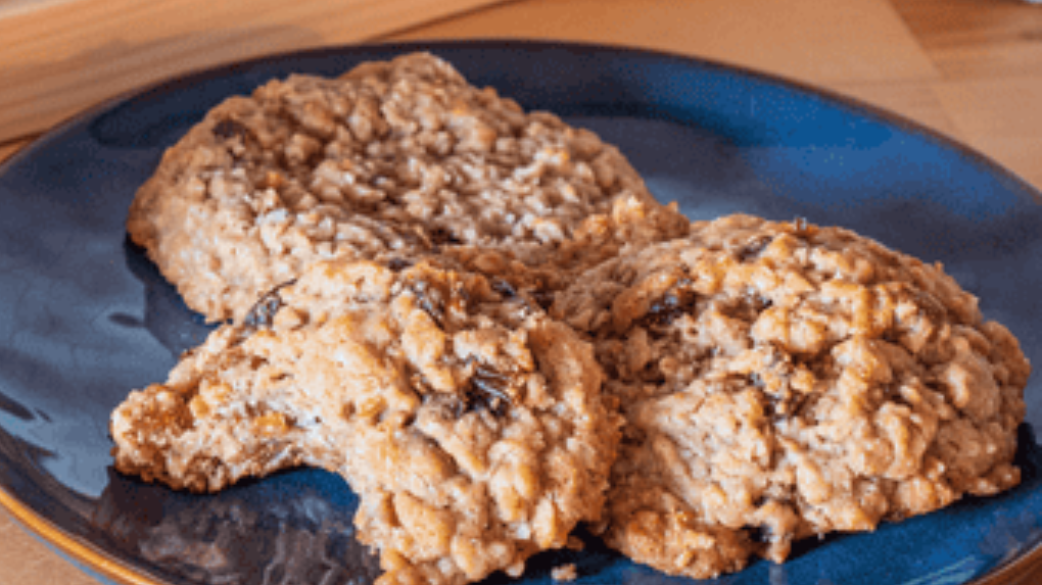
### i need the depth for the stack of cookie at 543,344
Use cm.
Around 43.3 centimeters.

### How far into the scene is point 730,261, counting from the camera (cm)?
Around 44.7 centimeters.

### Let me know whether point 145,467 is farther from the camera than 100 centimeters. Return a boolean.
False

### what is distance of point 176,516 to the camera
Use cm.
Around 44.2 centimeters.

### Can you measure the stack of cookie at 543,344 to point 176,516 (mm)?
Around 61 millimeters.

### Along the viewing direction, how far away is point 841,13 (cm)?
Around 61.7 centimeters.

